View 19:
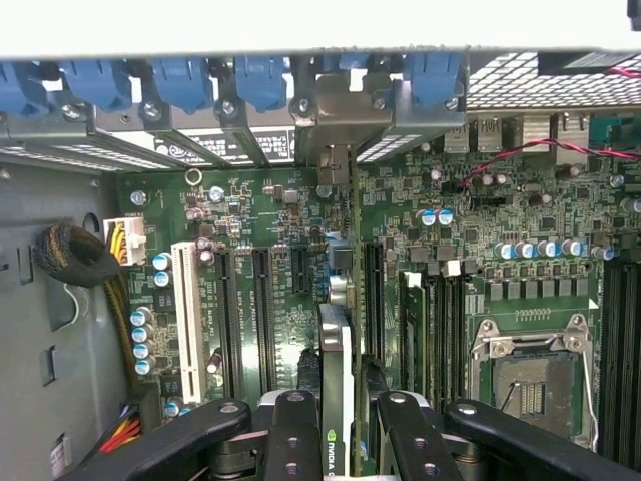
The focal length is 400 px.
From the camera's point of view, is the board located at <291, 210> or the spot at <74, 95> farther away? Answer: the board located at <291, 210>
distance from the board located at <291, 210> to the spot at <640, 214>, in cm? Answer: around 20.5 cm
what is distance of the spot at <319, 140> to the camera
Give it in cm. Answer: around 13.0 cm
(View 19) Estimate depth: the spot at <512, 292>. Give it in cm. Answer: around 22.6 cm
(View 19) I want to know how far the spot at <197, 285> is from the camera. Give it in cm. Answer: around 21.5 cm
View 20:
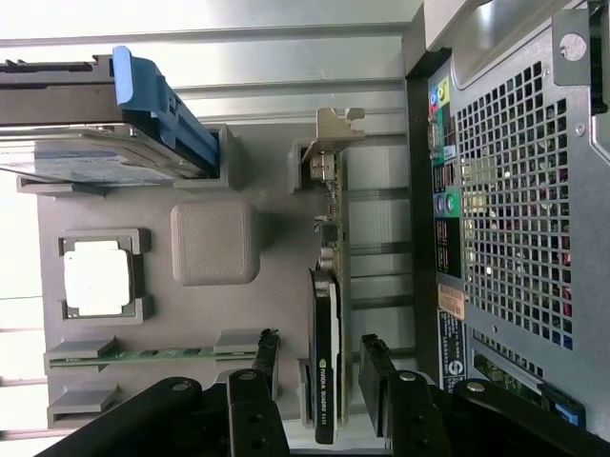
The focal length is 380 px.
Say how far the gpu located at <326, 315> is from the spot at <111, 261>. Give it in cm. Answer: around 15.1 cm
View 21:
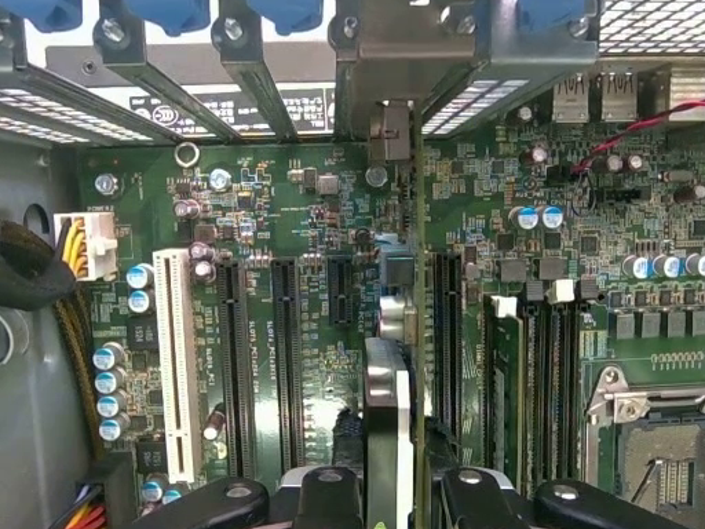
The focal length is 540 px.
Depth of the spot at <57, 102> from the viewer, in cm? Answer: around 12.3 cm
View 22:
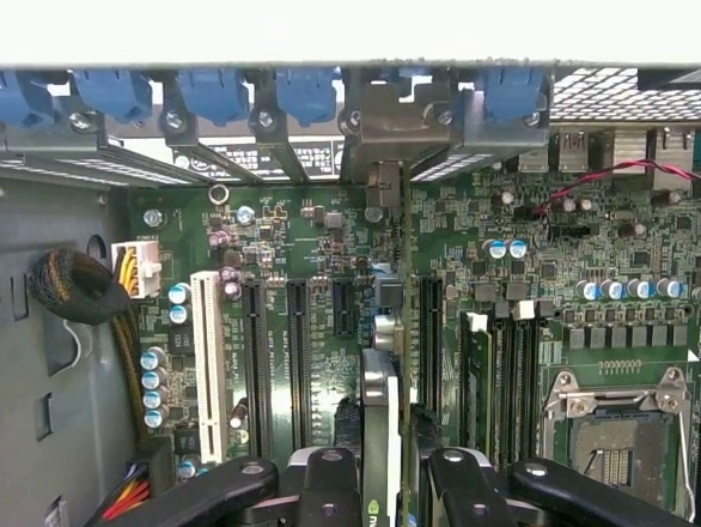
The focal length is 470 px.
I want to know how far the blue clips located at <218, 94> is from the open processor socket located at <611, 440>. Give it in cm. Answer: around 24.0 cm
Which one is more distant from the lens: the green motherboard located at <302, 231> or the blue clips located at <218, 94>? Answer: the green motherboard
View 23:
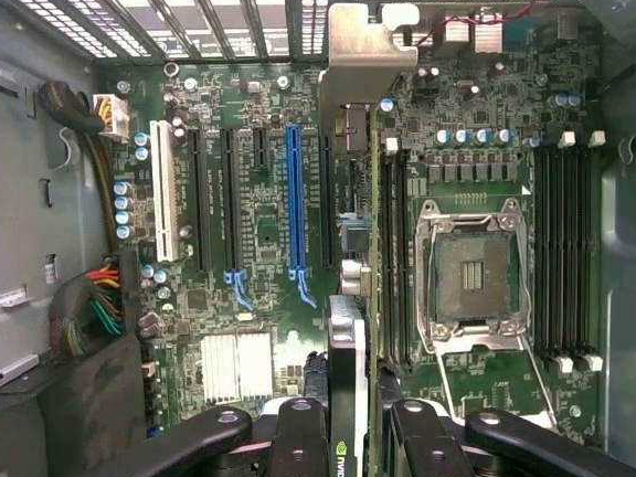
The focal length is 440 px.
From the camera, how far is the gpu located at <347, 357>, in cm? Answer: around 13.2 cm
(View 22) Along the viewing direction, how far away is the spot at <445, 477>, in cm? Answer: around 9.4 cm
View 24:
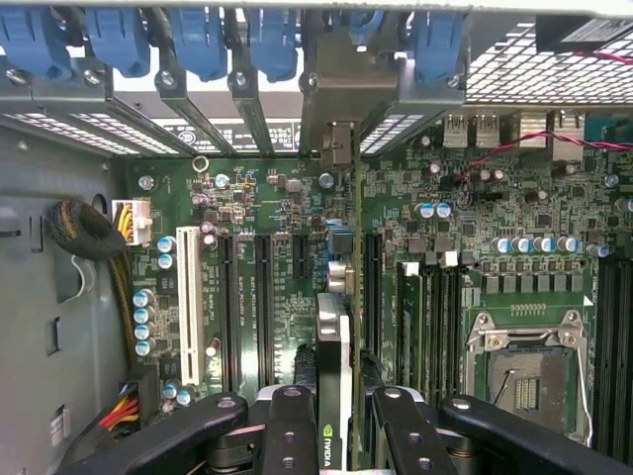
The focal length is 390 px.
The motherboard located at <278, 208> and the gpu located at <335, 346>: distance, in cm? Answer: around 10.5 cm
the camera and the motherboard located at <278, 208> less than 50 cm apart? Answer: yes
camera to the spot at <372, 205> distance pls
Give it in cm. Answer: around 22.3 cm
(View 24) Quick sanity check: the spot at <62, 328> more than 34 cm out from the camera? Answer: no
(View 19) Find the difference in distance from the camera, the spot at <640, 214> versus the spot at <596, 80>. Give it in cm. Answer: around 8.7 cm
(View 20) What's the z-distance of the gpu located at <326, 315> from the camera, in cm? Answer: around 19.3 cm
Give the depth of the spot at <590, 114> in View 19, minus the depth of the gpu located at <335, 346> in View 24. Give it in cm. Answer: 6.1 cm
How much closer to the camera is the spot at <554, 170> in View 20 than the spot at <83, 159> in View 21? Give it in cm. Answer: 6.0 cm
